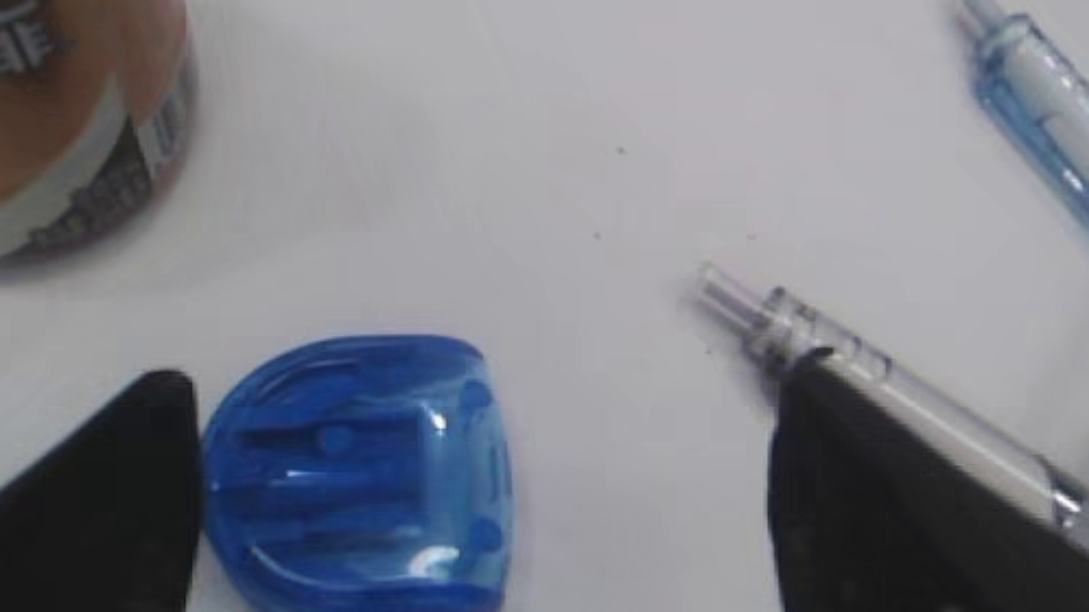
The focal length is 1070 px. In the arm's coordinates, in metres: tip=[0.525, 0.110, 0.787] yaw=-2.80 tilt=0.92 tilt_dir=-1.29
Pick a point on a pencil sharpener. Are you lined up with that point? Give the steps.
Pencil sharpener: at (357, 481)
Going straight down, the gripper lands at: (471, 494)
Error right in the image: about -0.015 m
Error up in the image: about 0.001 m
Image right, in the arm's axes = (cos(yaw), sin(yaw)) = (cos(-2.80), sin(-2.80)) = (-0.942, -0.335)
Image up, in the arm's axes = (-sin(yaw), cos(yaw)) = (0.335, -0.942)
Move = error right * image right + error up * image up = -0.015 * (-0.942, -0.335) + 0.001 * (0.335, -0.942) = (0.014, 0.004) m
Target = tip + move = (0.525, 0.110) + (0.014, 0.004) = (0.539, 0.114) m
Distance to move = sqrt(0.014^2 + 0.004^2) = 0.015 m
Lined up (within 0.02 m)? 0.015 < 0.02, so yes
